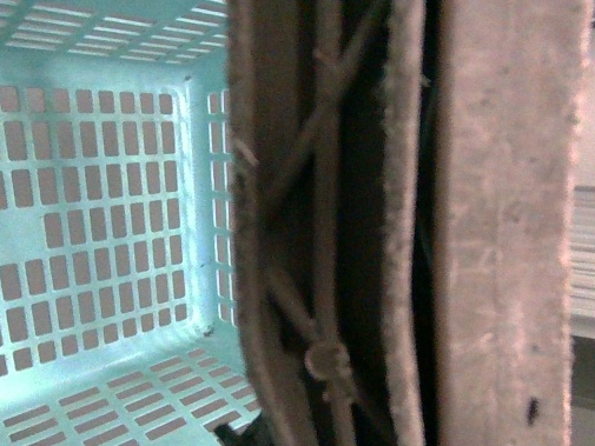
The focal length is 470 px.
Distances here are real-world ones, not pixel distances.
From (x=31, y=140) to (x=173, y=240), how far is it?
0.112 m

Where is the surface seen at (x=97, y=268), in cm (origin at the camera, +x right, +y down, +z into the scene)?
(-13.2, 3.1, 31.1)

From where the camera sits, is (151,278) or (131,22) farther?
(151,278)

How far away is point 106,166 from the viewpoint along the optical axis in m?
0.304

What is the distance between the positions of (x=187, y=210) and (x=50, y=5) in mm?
163

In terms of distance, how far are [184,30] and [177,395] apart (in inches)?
8.64

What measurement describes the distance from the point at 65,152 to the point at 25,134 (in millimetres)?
23

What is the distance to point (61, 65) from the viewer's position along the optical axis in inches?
10.75

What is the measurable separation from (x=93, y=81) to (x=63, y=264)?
0.371ft

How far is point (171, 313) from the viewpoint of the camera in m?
0.353

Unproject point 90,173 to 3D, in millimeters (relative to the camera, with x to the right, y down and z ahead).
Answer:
(-129, -30, 298)

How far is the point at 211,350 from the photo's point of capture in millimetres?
347

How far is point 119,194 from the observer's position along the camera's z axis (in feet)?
1.027

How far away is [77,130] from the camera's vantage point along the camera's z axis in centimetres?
28.7

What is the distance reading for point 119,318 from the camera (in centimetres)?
32.9

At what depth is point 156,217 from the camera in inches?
13.12

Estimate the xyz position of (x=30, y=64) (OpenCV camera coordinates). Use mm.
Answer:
(-145, -86, 263)

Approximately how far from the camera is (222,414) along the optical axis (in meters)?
0.284

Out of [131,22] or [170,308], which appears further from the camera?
[170,308]
